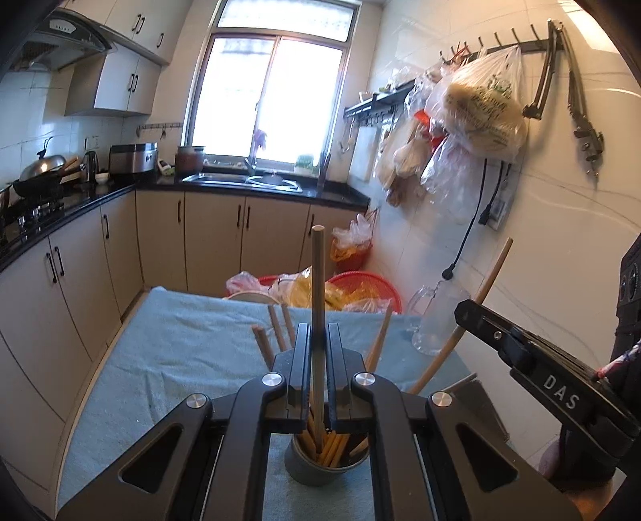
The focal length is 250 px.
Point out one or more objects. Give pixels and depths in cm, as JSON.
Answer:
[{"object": "holder cup", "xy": [327, 460], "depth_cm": 18.7}, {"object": "blue cloth", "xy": [168, 353], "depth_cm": 33.8}]

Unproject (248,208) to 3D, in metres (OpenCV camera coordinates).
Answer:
(-0.394, -0.331, 1.321)

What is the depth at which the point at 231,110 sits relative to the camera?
61.14 inches

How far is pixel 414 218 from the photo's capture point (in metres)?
0.921

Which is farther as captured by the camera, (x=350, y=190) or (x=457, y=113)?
(x=350, y=190)

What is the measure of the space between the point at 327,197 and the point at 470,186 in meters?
0.920

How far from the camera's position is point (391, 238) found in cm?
111.0

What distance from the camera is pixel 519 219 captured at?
444 millimetres

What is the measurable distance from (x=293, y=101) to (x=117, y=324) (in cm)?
197.3

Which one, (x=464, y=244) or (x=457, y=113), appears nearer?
(x=457, y=113)

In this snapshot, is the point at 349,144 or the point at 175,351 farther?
the point at 349,144

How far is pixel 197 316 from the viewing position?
440mm

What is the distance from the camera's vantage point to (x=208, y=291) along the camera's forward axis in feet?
4.997

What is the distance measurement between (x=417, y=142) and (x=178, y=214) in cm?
129.2

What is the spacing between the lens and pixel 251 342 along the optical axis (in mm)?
419

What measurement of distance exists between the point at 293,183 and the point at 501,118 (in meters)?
1.421

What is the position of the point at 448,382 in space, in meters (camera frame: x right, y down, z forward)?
(0.262, 0.232, 0.408)

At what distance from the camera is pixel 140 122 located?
132.4 centimetres
